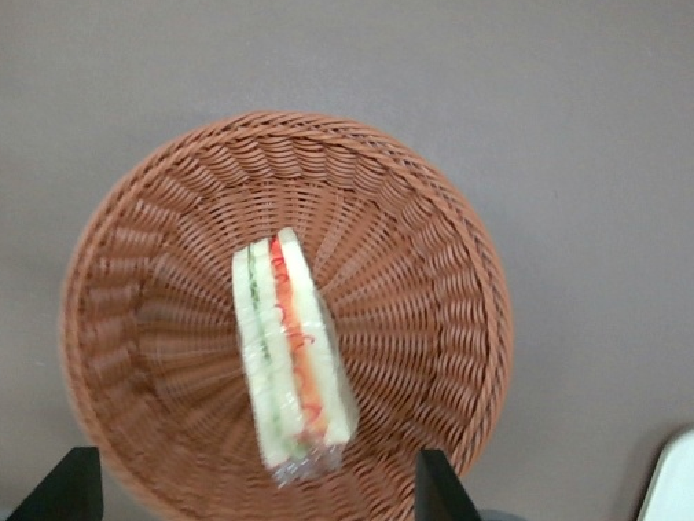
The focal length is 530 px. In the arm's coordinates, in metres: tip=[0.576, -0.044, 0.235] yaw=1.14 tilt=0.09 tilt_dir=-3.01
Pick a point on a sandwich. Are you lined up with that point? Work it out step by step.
Sandwich: at (289, 355)
Spot straight below the gripper: (290, 362)
Error right in the image ~ -0.001 m
Error up in the image ~ 0.003 m
Image right, in the arm's axes = (cos(yaw), sin(yaw)) = (cos(1.14), sin(1.14)) = (0.418, 0.909)
Image up, in the arm's axes = (-sin(yaw), cos(yaw)) = (-0.909, 0.418)
Move = error right * image right + error up * image up = -0.001 * (0.418, 0.909) + 0.003 * (-0.909, 0.418) = (-0.003, 0.000) m
Target = tip + move = (0.576, -0.044) + (-0.003, 0.000) = (0.573, -0.044) m
Length of the move = sqrt((-0.003)**2 + 0.000**2) = 0.003 m
Lined up (within 0.02 m)? 0.003 < 0.02, so yes
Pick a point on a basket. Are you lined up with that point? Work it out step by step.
Basket: at (147, 294)
Spot straight below the gripper: (290, 362)
Error right in the image ~ -0.110 m
Error up in the image ~ 0.028 m
Image right, in the arm's axes = (cos(yaw), sin(yaw)) = (cos(1.14), sin(1.14)) = (0.418, 0.909)
Image up, in the arm's axes = (-sin(yaw), cos(yaw)) = (-0.909, 0.418)
Move = error right * image right + error up * image up = -0.110 * (0.418, 0.909) + 0.028 * (-0.909, 0.418) = (-0.071, -0.088) m
Target = tip + move = (0.576, -0.044) + (-0.071, -0.088) = (0.505, -0.132) m
Length of the move = sqrt((-0.071)**2 + (-0.088)**2) = 0.113 m
Lined up (within 0.02 m)? 0.113 >= 0.02, so no
